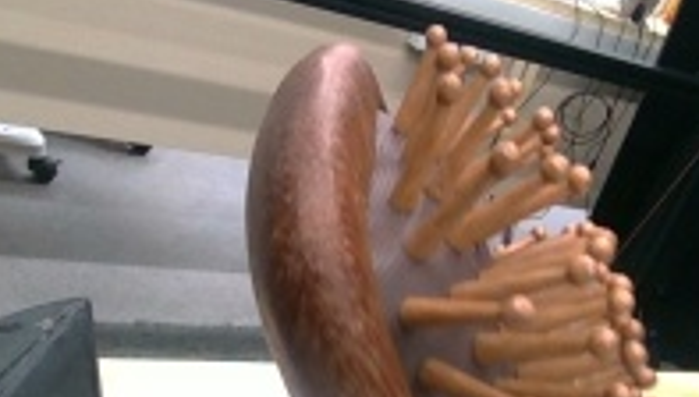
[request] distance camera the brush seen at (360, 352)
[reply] 7 centimetres.
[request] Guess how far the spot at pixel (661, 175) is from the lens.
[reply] 134 centimetres.
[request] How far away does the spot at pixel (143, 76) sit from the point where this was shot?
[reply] 129 centimetres.
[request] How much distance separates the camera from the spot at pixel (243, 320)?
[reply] 152 centimetres.
